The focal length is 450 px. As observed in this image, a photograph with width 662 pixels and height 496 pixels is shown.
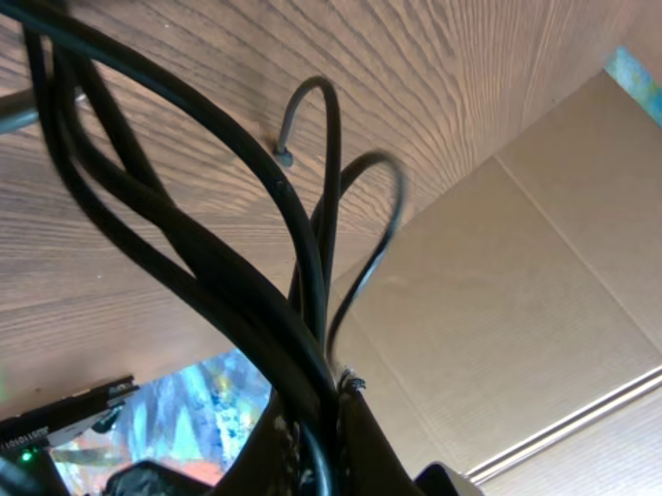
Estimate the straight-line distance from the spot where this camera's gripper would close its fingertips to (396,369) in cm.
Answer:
76.6

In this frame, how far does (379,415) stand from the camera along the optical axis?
0.83 meters

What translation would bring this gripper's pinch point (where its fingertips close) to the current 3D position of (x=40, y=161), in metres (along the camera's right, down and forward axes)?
(-0.111, -0.067, 0.077)

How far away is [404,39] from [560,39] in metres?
0.27

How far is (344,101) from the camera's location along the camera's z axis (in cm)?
28.0

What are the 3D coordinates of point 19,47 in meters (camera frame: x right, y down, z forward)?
(-0.092, -0.059, 0.130)

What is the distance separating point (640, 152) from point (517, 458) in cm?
53.3

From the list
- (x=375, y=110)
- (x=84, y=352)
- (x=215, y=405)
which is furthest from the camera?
(x=215, y=405)

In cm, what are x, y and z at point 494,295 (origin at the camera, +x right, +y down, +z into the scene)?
(28.1, 8.2, 77.2)

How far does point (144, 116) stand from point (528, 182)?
0.71 meters

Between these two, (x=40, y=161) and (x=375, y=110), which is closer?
(x=40, y=161)

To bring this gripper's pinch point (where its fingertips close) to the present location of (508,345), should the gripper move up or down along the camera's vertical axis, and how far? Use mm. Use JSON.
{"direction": "down", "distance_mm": 131}

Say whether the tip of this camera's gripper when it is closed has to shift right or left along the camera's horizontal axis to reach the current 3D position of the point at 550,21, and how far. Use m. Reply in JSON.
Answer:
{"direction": "right", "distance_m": 0.191}

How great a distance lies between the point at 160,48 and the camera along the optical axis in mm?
162

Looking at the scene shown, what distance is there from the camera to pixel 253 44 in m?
0.19

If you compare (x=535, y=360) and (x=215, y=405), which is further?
(x=215, y=405)

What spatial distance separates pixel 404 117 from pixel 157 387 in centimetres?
93.1

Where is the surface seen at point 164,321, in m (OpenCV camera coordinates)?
(-0.163, 0.073, 0.437)

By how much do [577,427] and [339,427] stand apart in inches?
31.41

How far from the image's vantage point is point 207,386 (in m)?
1.00

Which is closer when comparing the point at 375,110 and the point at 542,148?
the point at 375,110

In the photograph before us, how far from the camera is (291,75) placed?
22.4cm

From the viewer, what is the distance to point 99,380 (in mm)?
476

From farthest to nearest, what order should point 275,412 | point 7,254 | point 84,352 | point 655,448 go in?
point 655,448 > point 84,352 > point 7,254 > point 275,412

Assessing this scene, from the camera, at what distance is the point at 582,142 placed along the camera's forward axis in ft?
2.39

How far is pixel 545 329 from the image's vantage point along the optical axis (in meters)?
0.74

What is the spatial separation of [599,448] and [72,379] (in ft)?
2.48
